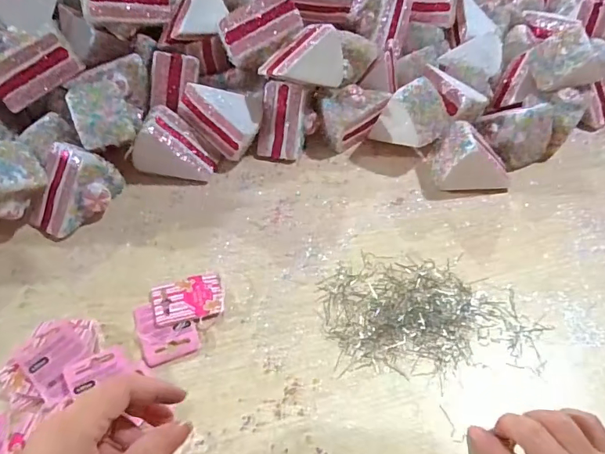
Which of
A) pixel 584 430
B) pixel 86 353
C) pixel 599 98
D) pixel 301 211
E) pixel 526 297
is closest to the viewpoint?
pixel 584 430

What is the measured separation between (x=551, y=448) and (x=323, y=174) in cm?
33.4

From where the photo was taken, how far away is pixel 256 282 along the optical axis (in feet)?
1.412

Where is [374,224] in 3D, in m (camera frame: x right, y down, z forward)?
(0.076, -0.003, 0.479)

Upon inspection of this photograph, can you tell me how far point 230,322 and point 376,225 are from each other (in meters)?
0.183

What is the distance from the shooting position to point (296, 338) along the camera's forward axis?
397mm

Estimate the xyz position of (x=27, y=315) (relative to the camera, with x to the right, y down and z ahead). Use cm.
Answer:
(-24.1, 7.8, 39.7)

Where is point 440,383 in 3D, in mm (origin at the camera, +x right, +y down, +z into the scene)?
(114, 129, 376)

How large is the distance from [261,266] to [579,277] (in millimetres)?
314

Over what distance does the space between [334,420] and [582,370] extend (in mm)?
218

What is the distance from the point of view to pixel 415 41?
617 mm

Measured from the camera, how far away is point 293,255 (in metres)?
0.451

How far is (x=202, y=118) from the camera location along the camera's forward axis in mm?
502

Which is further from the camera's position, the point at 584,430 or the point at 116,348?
the point at 116,348

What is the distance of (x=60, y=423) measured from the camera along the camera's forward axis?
241mm

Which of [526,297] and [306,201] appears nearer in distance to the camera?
[526,297]

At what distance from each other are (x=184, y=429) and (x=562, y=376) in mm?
312

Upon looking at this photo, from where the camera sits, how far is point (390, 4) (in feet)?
1.967

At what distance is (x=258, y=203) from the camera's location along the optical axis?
48.9cm

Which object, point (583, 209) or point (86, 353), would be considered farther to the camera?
point (583, 209)

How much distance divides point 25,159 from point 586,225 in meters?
0.577

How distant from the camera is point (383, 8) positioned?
23.55 inches

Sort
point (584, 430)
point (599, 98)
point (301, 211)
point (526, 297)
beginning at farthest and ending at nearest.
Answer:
point (599, 98) → point (301, 211) → point (526, 297) → point (584, 430)
